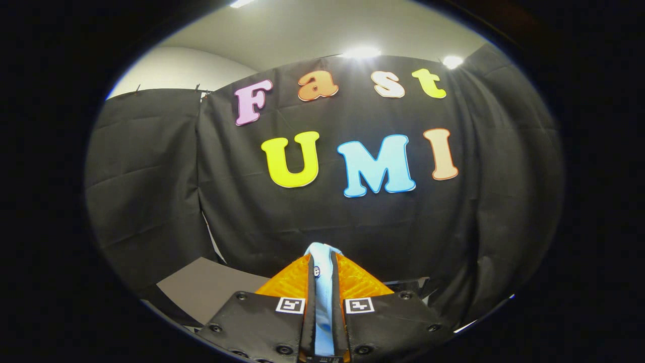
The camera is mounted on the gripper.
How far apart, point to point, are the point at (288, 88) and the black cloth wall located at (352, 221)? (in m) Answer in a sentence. The point at (288, 88) and the black cloth wall located at (352, 221) sit about 0.916 m from each other.
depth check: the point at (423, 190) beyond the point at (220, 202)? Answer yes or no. No
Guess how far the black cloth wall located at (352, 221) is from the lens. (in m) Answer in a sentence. The black cloth wall located at (352, 221) has a depth from the camera of 0.798 m.
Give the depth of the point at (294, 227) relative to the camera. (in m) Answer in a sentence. Looking through the camera, the point at (294, 227) is about 0.852 m away.
